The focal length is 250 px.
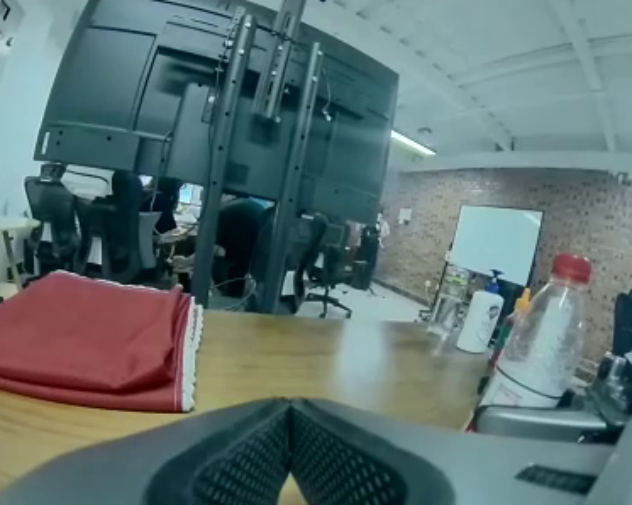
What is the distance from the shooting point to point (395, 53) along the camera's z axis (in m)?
2.276

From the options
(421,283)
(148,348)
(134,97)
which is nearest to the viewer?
(148,348)

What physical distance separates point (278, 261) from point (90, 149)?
63.8 cm

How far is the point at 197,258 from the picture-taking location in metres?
0.636

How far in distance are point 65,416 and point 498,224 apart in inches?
160.10

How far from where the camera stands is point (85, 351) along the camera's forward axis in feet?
0.697

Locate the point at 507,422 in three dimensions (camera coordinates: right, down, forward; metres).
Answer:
(0.135, 0.113, 0.136)

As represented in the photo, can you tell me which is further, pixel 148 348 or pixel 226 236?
pixel 226 236

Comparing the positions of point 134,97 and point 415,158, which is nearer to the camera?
point 134,97

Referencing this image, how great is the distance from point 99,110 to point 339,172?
2.646 ft

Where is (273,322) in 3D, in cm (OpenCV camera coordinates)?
(-8.4, 14.2, 49.9)

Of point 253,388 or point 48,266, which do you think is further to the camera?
point 48,266

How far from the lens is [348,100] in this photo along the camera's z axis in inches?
31.80

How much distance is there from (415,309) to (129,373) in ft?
14.709

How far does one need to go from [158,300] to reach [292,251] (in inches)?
50.48

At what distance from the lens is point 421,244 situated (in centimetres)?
489.4

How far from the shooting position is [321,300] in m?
3.132

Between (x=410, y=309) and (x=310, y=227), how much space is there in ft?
9.938

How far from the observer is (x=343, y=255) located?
2.832 metres

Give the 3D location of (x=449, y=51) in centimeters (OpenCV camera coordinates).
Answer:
(142.8, -209.4, 219.9)

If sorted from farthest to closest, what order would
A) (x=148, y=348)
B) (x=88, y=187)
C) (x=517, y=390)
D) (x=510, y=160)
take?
(x=510, y=160), (x=88, y=187), (x=148, y=348), (x=517, y=390)

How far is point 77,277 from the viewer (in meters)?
0.373

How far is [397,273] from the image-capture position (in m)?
5.269
